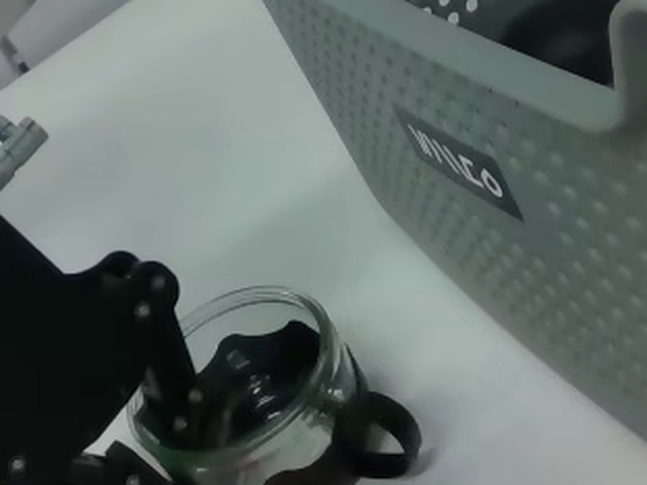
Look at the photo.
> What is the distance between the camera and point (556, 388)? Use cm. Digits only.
41.0
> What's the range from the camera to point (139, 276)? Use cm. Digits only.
36.2
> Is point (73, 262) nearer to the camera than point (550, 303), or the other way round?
point (550, 303)
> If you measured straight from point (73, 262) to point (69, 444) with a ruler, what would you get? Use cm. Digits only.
24.0
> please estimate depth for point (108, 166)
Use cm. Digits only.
63.7
